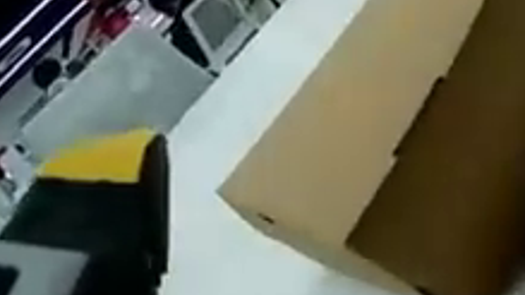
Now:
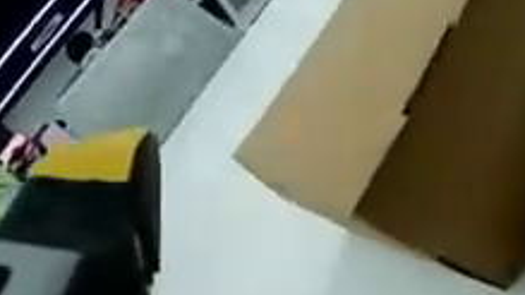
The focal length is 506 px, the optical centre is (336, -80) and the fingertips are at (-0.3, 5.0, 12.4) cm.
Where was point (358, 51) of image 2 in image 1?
[347, 98]
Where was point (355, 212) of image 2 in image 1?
[346, 243]
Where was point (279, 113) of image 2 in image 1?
[266, 150]
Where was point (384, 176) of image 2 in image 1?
[374, 211]
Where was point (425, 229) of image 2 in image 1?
[407, 259]
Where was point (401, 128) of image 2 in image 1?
[391, 168]
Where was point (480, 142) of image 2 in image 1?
[461, 184]
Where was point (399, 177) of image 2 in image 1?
[392, 207]
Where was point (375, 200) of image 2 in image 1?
[365, 231]
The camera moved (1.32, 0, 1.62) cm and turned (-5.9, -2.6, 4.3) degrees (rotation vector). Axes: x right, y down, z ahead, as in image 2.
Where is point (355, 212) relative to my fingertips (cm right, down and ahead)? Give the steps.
Same point in image 1: (346, 243)
Lens distortion: too large to triangulate
Depth ≈ 14.6 cm
Right of the camera ≈ 0.6 cm
Down from the camera ≈ 9.5 cm
From the fingertips = (right, down, depth) − fingertips = (0.6, 9.5, 14.6) − (-0.3, 5.0, 12.4) = (0.9, 4.5, 2.2) cm
Would closing now pinch that exact spot? no
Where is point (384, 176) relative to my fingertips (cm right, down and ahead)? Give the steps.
Same point in image 1: (374, 211)
Lens distortion: too large to triangulate
Depth ≈ 15.5 cm
Right of the camera ≈ 1.6 cm
Down from the camera ≈ 8.6 cm
From the fingertips = (right, down, depth) − fingertips = (1.6, 8.6, 15.5) − (-0.3, 5.0, 12.4) = (1.9, 3.6, 3.1) cm
Would closing now pinch that exact spot? no
